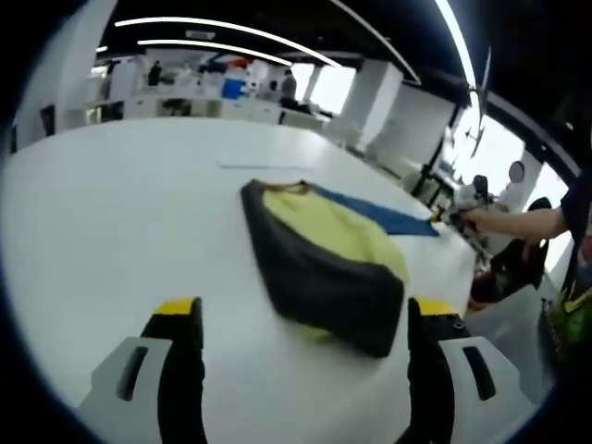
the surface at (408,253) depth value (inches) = 15.3
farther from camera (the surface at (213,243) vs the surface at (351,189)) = surface at (351,189)
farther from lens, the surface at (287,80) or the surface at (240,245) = surface at (287,80)
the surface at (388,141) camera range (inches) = 173.7
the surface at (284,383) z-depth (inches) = 5.3
